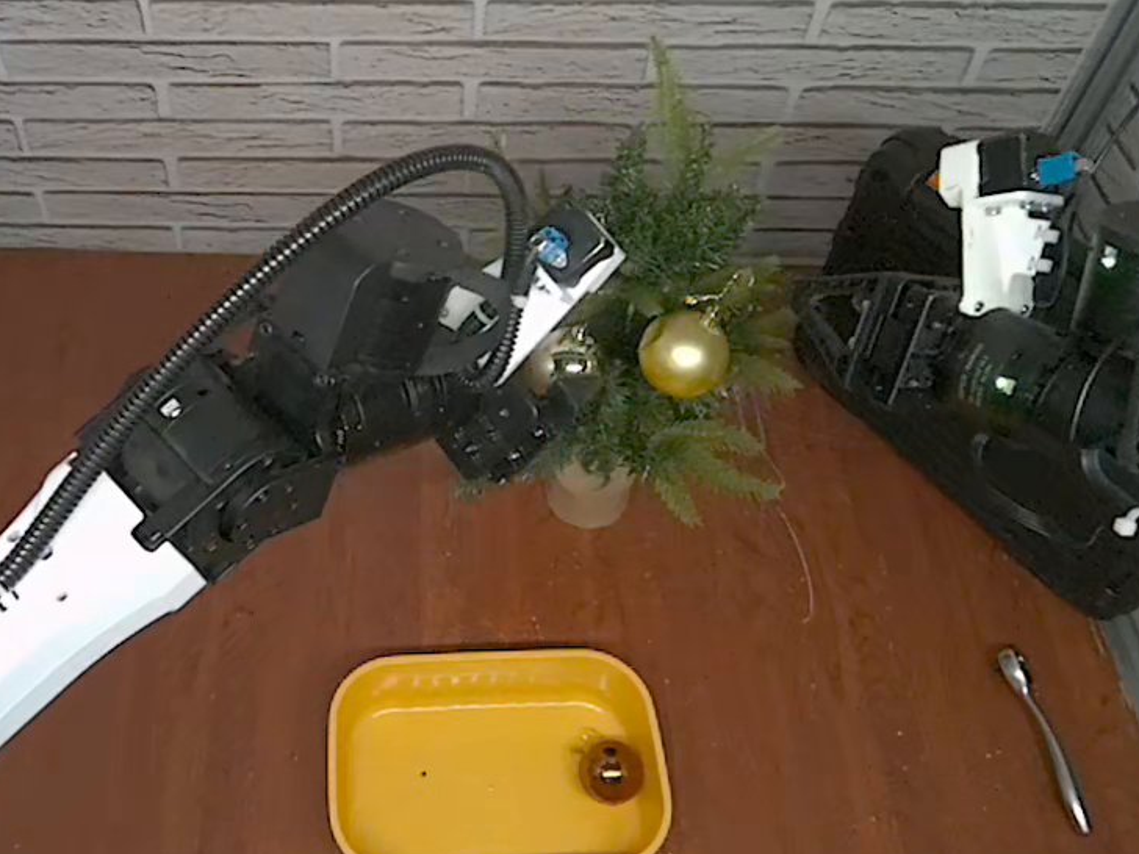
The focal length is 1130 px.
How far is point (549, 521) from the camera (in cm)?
102.7
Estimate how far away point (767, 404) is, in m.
1.113
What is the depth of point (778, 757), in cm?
89.7
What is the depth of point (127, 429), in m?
0.454
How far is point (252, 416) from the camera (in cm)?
46.1
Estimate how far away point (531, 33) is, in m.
1.064
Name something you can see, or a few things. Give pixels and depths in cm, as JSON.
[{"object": "white tree pot", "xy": [579, 502], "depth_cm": 100.3}, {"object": "metal spoon", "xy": [1016, 665], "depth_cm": 92.1}]
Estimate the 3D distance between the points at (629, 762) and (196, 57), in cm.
74.0
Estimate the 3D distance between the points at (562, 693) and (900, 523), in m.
0.362
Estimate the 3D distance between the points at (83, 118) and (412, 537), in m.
0.532
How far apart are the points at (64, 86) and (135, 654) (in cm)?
55.2
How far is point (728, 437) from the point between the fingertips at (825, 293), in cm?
18.7
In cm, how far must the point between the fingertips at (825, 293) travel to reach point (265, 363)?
36.4
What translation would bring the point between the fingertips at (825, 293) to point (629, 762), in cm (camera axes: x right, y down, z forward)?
-7.9, 34.2, 18.5
